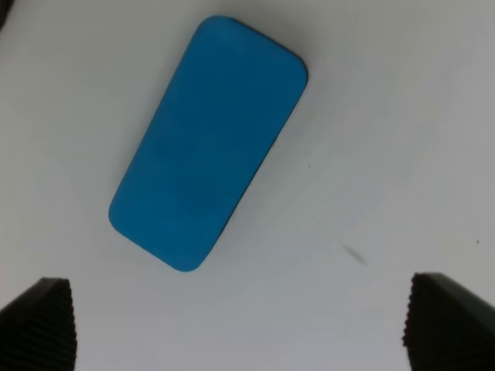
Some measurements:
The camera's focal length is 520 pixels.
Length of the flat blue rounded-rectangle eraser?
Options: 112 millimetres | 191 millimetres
112 millimetres
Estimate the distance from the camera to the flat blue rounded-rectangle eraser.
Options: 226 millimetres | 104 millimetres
226 millimetres
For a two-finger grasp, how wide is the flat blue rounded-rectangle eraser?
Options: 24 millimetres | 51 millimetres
51 millimetres
